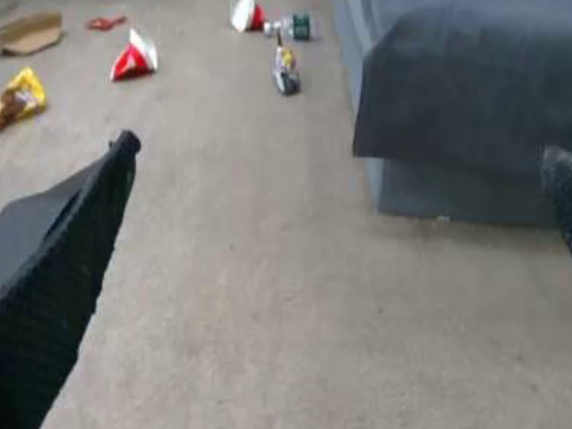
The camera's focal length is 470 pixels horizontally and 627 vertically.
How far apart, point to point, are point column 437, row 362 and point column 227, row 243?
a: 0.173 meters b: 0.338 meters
b: 0.338 meters
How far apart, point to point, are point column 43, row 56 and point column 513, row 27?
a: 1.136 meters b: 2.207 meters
a: 1.136 meters
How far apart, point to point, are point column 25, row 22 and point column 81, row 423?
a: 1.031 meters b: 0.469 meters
a: 1.031 meters
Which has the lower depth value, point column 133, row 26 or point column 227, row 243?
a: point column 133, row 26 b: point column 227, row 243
b: point column 227, row 243
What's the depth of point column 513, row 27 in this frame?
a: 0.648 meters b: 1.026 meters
a: 0.648 meters
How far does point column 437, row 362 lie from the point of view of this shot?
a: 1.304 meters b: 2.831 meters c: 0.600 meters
c: 0.600 meters
